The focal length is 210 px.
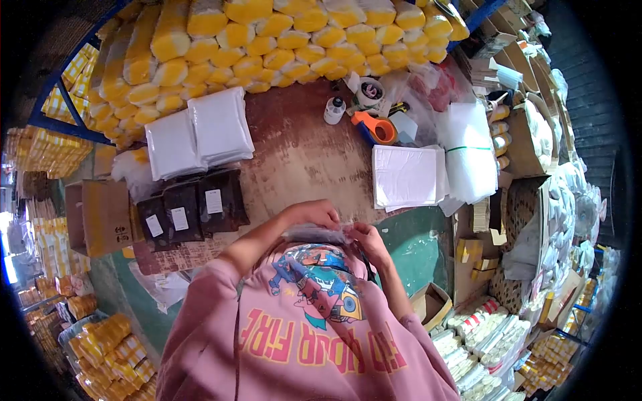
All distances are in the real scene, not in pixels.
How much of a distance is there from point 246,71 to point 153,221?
1.847 ft

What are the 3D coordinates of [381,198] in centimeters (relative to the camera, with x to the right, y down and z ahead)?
(22.1, 0.3, 63.7)

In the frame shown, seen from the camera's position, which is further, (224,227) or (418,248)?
(418,248)

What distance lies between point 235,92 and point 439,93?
2.462 feet

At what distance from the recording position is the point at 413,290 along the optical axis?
140.9cm

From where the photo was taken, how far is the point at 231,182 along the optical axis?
60.7cm

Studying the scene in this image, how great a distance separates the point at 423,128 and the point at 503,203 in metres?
1.196

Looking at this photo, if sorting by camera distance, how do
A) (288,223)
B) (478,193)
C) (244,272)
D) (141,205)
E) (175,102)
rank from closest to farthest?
(244,272) → (288,223) → (175,102) → (141,205) → (478,193)

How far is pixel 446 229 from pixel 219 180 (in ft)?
5.184

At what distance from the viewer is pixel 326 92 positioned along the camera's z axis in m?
0.686

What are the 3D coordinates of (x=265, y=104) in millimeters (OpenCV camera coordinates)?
(-170, -333, 669)

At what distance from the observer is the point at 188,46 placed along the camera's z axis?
30.2 cm

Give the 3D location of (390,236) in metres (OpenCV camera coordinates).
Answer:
(0.567, 0.287, 1.412)

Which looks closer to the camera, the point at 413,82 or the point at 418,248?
the point at 413,82

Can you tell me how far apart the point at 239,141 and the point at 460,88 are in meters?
0.863

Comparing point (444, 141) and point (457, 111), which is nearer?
point (457, 111)

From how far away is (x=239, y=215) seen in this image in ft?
2.013

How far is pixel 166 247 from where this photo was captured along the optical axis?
553mm

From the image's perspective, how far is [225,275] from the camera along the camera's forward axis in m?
0.303

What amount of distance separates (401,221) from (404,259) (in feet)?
1.025

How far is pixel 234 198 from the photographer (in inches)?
23.83

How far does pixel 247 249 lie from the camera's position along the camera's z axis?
35.3 cm

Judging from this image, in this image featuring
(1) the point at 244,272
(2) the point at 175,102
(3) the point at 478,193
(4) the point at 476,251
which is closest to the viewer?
(1) the point at 244,272
